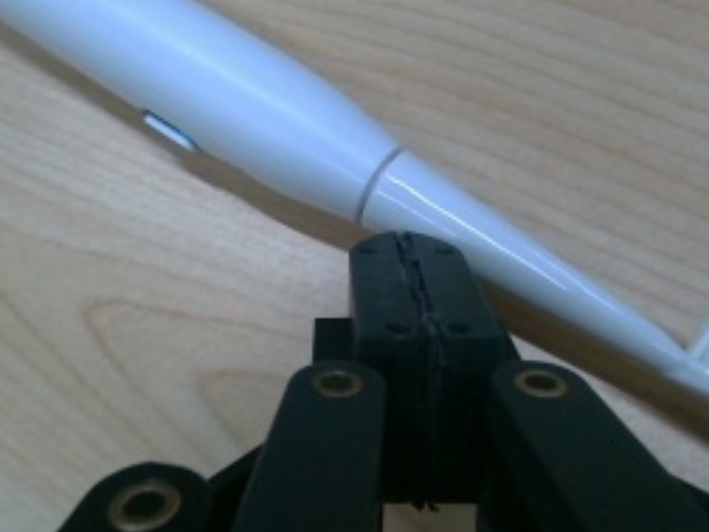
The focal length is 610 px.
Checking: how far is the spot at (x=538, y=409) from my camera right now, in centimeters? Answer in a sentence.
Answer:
The spot at (x=538, y=409) lies at roughly 6.7 cm from the camera.
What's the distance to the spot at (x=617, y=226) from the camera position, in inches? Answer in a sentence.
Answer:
Looking through the camera, the spot at (x=617, y=226) is about 4.7 in away.
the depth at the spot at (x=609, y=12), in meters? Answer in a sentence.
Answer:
The range from the camera to the spot at (x=609, y=12) is 0.132 m.
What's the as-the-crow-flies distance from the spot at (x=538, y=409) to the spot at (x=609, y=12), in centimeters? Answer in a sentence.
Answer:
The actual distance between the spot at (x=538, y=409) and the spot at (x=609, y=12) is close to 10.3 cm.
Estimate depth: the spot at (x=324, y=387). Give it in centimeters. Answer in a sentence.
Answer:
The spot at (x=324, y=387) appears at a camera distance of 7.4 cm.
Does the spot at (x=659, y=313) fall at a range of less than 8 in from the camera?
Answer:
Yep.
